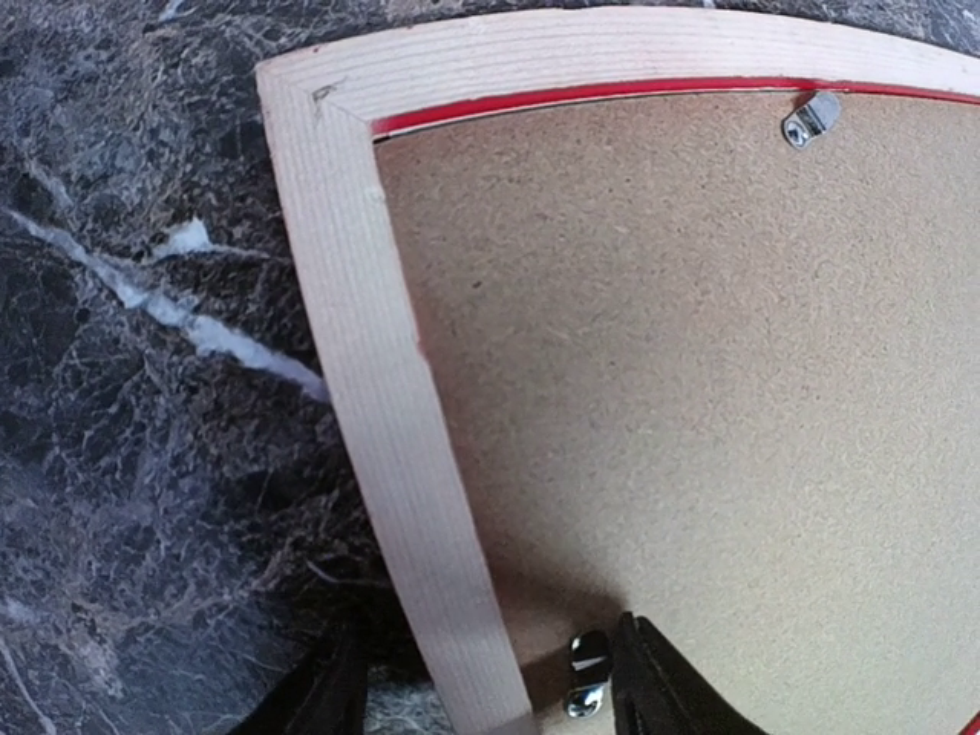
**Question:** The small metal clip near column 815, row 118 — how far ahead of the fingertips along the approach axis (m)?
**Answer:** 0.047 m.

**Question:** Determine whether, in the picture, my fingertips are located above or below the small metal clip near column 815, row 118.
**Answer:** Below.

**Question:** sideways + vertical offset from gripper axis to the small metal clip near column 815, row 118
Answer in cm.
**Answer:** 7.5 cm to the right, 10.1 cm up.

